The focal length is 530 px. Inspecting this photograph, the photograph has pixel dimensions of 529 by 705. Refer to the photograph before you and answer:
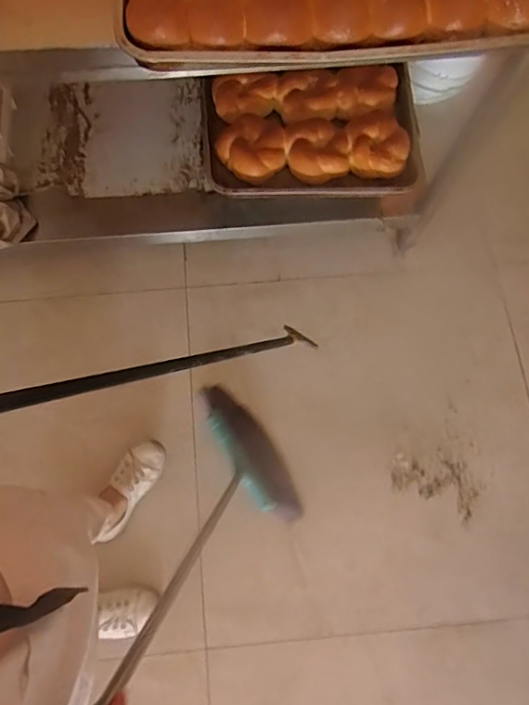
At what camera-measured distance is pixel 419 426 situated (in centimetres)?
124.8

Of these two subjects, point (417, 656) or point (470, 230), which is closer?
point (417, 656)

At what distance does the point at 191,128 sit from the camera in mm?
1267

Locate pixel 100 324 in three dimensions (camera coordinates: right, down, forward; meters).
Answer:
(-0.411, -0.075, 1.310)

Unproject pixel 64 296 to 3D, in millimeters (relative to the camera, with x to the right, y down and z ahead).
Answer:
(-515, -148, 1335)

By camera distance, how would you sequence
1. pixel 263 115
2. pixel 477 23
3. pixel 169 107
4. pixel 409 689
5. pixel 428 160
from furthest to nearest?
1. pixel 428 160
2. pixel 169 107
3. pixel 409 689
4. pixel 263 115
5. pixel 477 23

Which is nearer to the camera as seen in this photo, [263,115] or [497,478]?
[263,115]

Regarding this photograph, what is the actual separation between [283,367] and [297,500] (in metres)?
0.296

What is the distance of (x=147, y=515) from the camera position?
1185mm

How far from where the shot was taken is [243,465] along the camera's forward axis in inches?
45.17

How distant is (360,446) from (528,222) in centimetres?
72.9

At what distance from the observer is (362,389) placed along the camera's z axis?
1.262m

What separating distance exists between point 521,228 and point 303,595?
1.030 m

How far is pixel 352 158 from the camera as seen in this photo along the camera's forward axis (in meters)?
0.933

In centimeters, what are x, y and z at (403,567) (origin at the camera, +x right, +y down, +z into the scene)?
(29.0, 44.8, 117.8)

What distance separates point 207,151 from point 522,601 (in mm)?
1100

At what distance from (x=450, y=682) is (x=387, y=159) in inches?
40.28

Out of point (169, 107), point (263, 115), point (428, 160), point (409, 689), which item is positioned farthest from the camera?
point (428, 160)

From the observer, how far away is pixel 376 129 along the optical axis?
0.950 m

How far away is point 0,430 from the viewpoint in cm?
113.9

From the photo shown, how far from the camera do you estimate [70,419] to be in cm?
118.0

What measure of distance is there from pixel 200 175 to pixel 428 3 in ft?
2.505

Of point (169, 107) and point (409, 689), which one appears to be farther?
point (169, 107)
